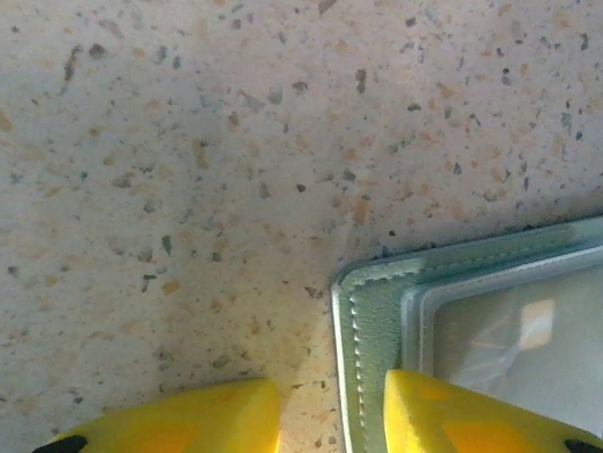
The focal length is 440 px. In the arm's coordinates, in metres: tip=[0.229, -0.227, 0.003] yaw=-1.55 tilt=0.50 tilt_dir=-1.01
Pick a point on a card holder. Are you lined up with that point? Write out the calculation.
Card holder: at (370, 345)
Going straight down, the gripper lands at: (322, 389)
Offset right in the image ≈ 0.010 m
Offset up in the image ≈ 0.009 m
Image right, in the arm's axes = (cos(yaw), sin(yaw)) = (cos(-1.55), sin(-1.55)) = (0.021, -1.000)
Image up, in the arm's axes = (-sin(yaw), cos(yaw)) = (1.000, 0.021)
Move = offset right × image right + offset up × image up = 0.010 × (0.021, -1.000) + 0.009 × (1.000, 0.021) = (0.009, -0.010) m
New position = tip + move = (0.229, -0.227) + (0.009, -0.010) = (0.238, -0.237) m
Length of the move = √(0.009² + (-0.010)²) = 0.013 m
Lined up (within 0.02 m)? 0.013 < 0.02, so yes
